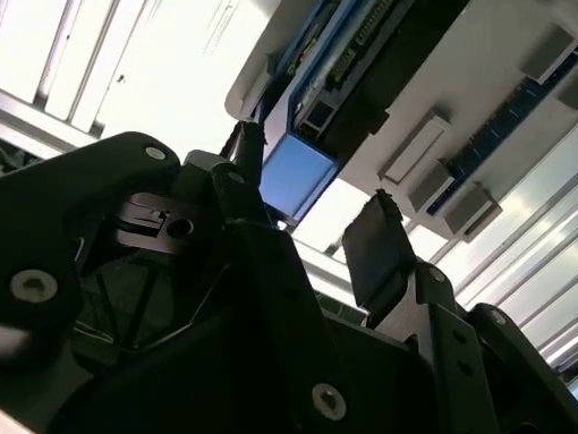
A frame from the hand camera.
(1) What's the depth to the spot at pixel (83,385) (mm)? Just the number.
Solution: 61
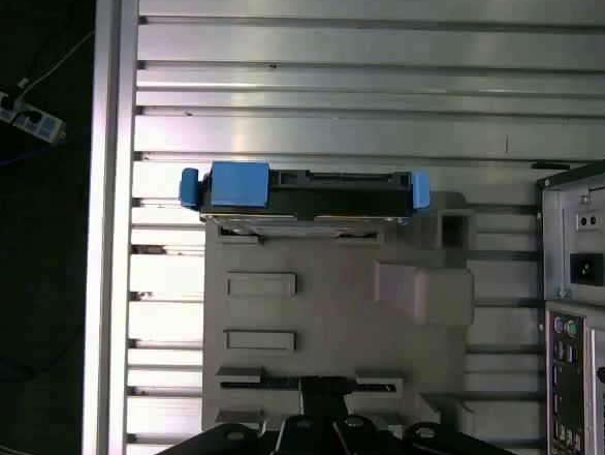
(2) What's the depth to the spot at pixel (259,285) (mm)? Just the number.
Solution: 328
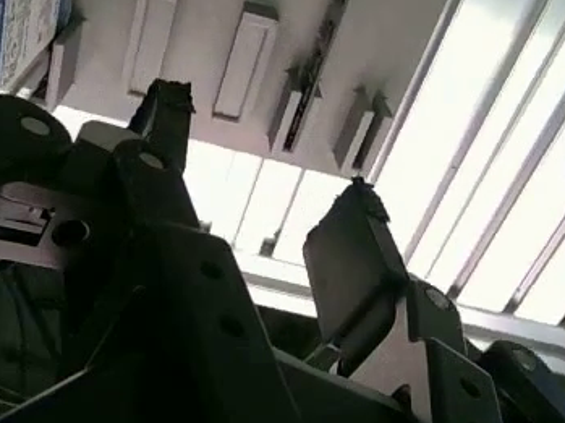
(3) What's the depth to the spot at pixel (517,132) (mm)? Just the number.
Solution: 348
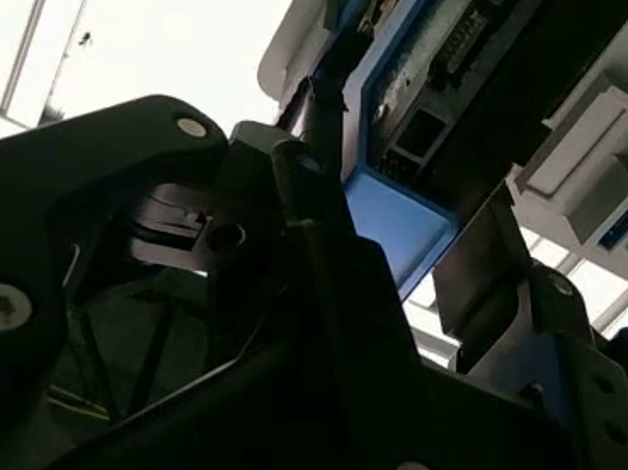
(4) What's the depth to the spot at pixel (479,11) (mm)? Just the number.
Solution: 104
